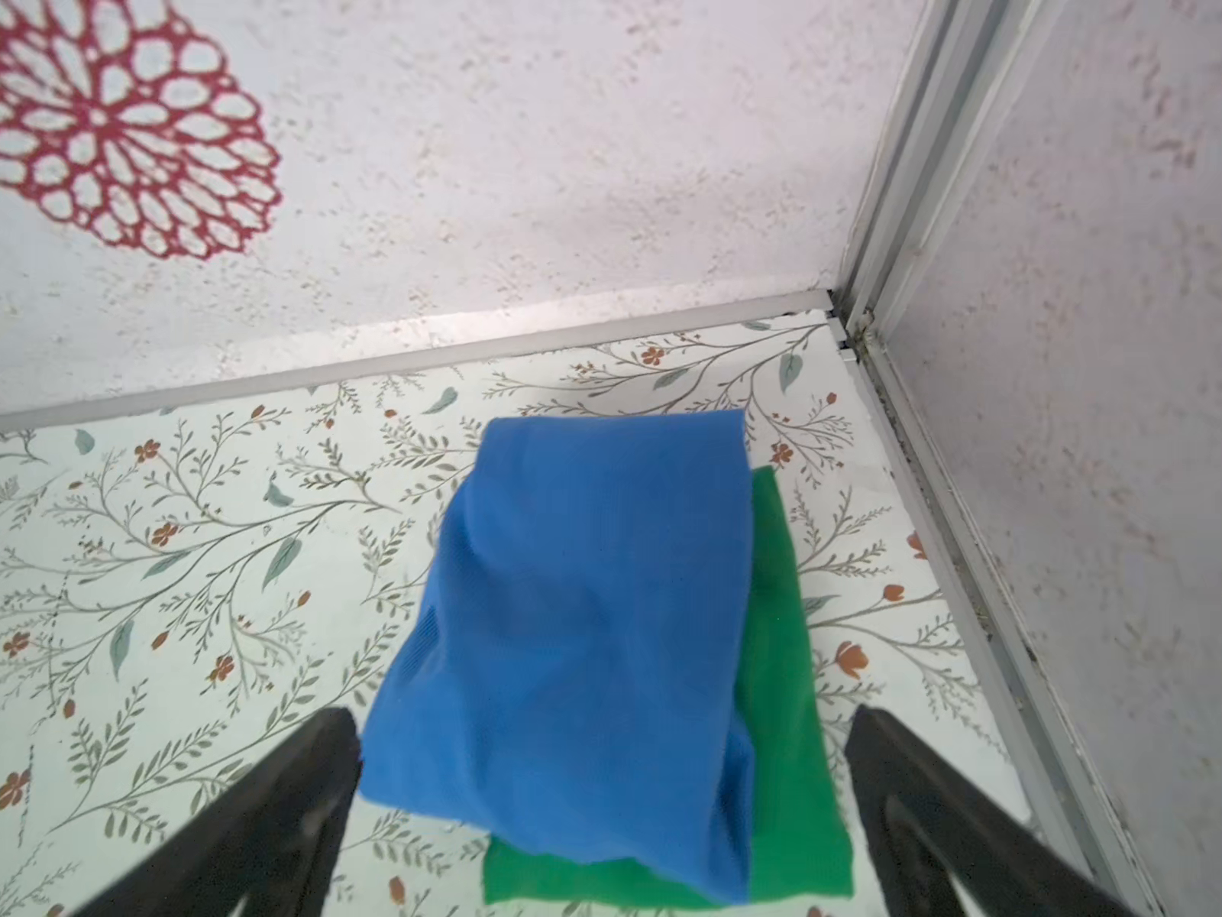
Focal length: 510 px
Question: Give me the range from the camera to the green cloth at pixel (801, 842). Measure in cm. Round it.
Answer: ~19cm

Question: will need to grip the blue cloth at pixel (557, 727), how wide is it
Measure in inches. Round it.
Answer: ~6in

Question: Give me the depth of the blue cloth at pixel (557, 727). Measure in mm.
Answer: ~184mm

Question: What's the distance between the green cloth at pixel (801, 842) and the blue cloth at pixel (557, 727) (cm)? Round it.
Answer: ~10cm

